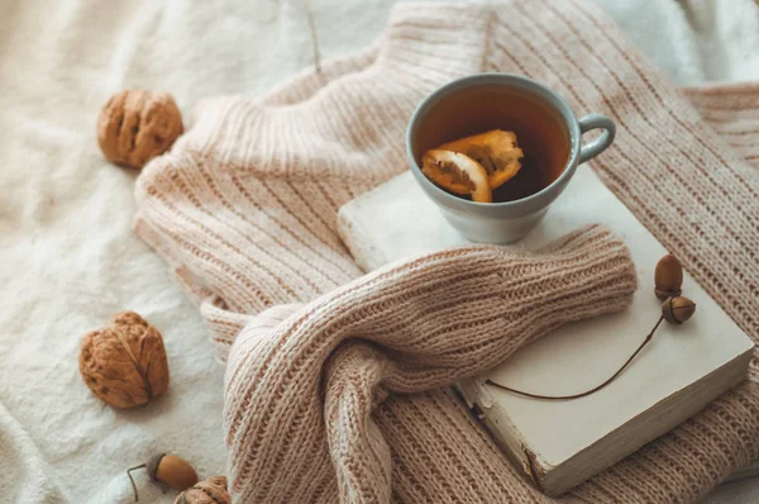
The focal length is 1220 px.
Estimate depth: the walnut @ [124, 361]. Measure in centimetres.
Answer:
Approximately 59.7 cm.
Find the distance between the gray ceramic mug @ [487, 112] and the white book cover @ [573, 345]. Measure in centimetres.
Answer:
Close to 11.4 cm.
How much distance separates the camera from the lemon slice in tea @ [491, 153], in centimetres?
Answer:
It's 55.2 cm away.
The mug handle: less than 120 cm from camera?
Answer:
Yep.
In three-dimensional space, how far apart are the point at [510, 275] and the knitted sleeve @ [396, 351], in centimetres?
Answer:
Close to 6.1 cm.
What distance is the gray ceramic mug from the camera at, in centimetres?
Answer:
56.3 cm.
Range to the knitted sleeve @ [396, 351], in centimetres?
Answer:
The camera is 54.1 cm from the knitted sleeve @ [396, 351].
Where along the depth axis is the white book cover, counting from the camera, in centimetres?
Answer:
Roughly 54.7 cm from the viewpoint.
